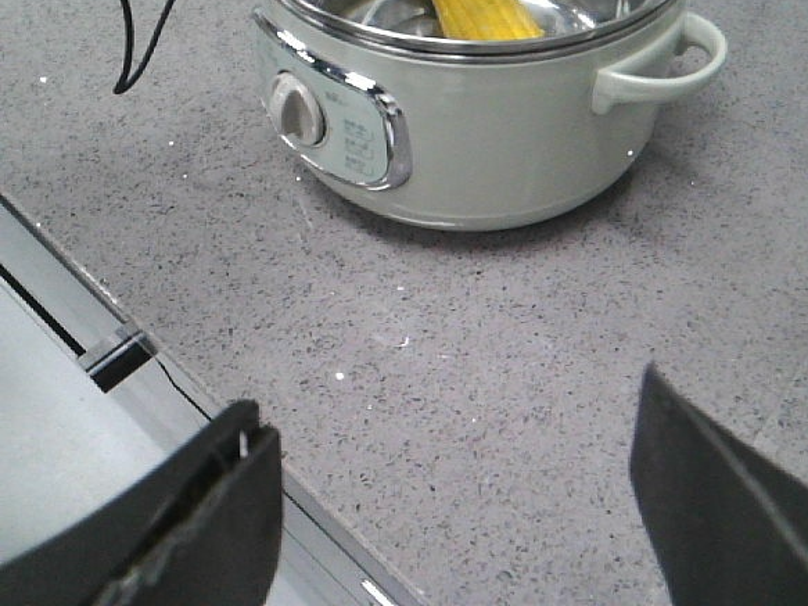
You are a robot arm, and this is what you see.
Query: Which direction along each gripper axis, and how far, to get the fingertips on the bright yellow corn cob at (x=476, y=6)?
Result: You'd move 1.6cm right, 6.8cm up and 33.3cm forward.
